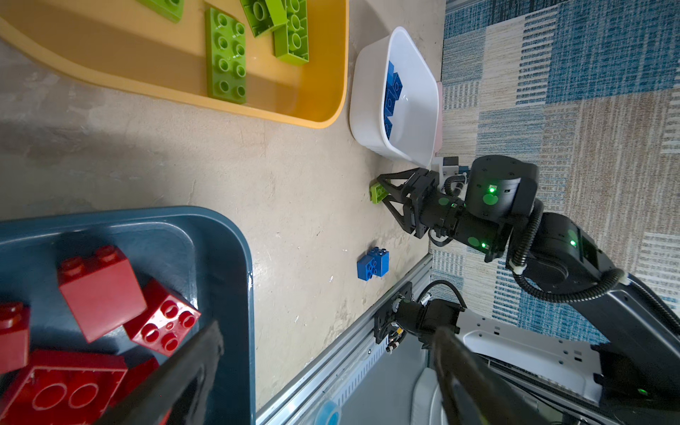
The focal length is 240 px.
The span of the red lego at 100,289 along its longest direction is 44 millimeters.
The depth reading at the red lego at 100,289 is 140 millimeters.
